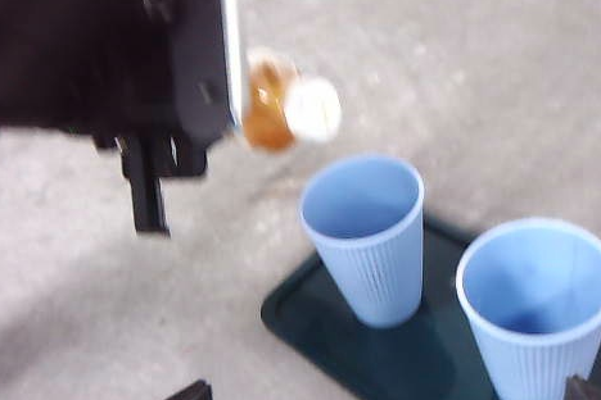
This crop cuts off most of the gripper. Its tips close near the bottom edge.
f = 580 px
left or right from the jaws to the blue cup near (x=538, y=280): right
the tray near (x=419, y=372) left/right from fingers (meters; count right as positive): 0.02
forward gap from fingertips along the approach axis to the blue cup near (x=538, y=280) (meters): 0.23
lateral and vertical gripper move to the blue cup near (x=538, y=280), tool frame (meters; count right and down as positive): [0.09, 0.07]
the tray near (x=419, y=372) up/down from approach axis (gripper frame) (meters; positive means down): 0.15
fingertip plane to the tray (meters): 0.25
